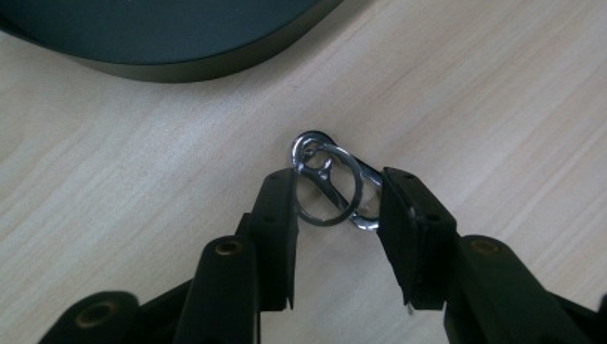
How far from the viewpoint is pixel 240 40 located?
0.122m

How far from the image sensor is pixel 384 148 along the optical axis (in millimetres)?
133

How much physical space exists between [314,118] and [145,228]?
0.077m

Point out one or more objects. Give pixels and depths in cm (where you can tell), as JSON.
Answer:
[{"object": "pale woodgrain bench", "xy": [512, 91], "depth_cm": 13.8}, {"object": "shiny metal key ring", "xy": [331, 186]}]

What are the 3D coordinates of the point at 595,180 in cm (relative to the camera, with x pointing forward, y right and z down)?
(14.7, 13.6, 0.4)

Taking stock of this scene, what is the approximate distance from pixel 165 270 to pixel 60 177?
0.166 ft

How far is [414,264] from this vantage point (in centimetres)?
7.6

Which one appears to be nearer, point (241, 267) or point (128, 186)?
point (241, 267)

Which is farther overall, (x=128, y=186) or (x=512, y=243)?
(x=512, y=243)

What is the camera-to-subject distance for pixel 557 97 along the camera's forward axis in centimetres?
14.1

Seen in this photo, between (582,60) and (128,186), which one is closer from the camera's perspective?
(128,186)

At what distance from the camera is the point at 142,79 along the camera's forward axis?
0.373 ft

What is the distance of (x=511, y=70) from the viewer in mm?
137

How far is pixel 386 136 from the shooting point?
0.132 m

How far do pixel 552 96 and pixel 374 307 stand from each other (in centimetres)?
12.2

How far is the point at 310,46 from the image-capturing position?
4.92 inches

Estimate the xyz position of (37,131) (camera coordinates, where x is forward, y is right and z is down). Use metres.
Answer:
(0.115, -0.094, -0.014)

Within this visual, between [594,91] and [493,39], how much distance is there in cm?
5.6
